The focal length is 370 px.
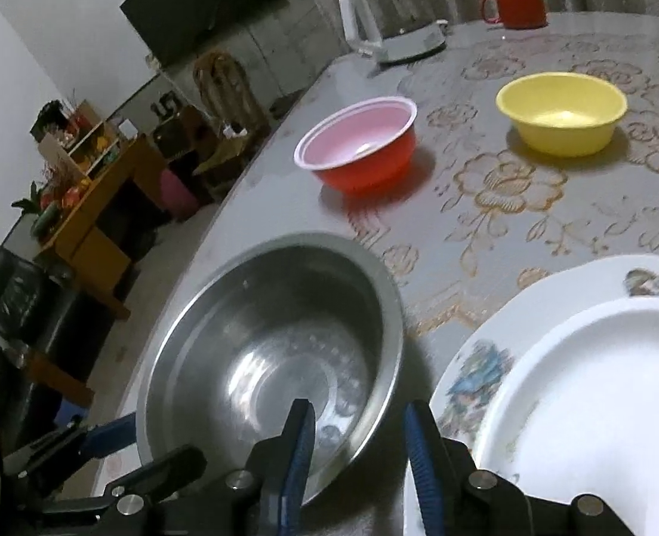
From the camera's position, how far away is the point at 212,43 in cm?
188.5

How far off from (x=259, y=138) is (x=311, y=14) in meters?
0.819

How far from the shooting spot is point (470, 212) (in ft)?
0.836

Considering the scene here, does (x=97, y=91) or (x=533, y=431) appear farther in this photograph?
(x=97, y=91)

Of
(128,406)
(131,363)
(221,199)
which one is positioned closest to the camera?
(128,406)

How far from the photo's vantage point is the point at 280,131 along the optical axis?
1.847ft

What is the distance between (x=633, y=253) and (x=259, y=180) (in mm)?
412

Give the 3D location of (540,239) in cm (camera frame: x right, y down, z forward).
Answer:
(13.6, -2.2, 21.0)

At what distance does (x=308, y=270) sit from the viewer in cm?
23.1

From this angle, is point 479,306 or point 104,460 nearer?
point 479,306

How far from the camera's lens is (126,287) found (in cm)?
256.3

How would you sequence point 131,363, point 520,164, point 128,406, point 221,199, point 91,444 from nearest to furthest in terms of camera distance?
1. point 91,444
2. point 520,164
3. point 128,406
4. point 131,363
5. point 221,199

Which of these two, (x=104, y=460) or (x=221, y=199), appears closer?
(x=104, y=460)

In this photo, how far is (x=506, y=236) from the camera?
0.225 meters

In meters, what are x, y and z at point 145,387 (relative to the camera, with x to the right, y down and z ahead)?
(-0.123, 0.075, 0.212)

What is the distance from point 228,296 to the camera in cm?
25.2

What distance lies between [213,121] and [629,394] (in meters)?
2.613

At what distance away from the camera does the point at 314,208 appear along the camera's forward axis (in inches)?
13.82

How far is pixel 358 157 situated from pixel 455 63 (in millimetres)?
343

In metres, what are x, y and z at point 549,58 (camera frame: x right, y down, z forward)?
(0.290, -0.302, 0.378)

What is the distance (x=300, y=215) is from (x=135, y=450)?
0.267 m

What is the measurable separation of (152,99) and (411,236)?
2.772 m

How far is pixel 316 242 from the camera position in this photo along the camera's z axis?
21.9cm
